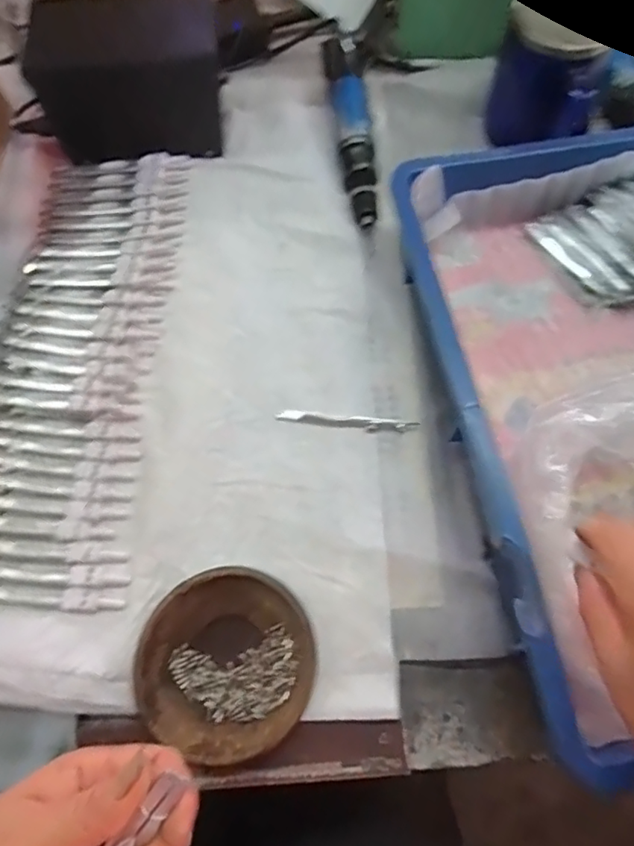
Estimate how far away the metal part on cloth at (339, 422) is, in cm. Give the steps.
Edge pixels: (275, 416), (415, 429)
Physical span across the line of sight ≈ 10.9 cm
Apparent span = √((415 - 275)² + (429 - 416)²) = 141 px
Focal length ≈ 540 px
Depth = focal length · physical span / apparent span = 540 · 10.9 / 141 = 41.7 cm
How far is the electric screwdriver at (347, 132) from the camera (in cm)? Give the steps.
Edge pixels: (338, 38), (369, 230)
Physical span across the line of sight ≈ 18.4 cm
Apparent span = √((369 - 338)² + (230 - 38)²) = 194 px
Depth = focal length · physical span / apparent span = 540 · 18.4 / 194 = 51.2 cm
